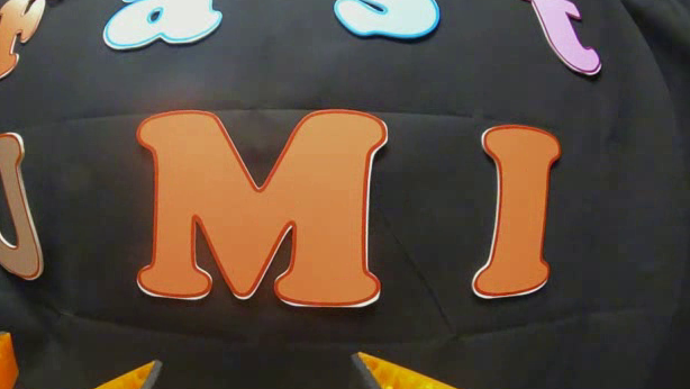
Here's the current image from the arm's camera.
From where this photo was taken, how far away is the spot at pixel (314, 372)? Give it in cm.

About 46.1 centimetres.

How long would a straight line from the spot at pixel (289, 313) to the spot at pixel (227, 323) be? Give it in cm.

About 9.0 centimetres.

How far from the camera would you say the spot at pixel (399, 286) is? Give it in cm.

About 45.8 centimetres.

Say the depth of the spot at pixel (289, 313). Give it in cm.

About 45.1 centimetres.

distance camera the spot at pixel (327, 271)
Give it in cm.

About 44.6 centimetres.

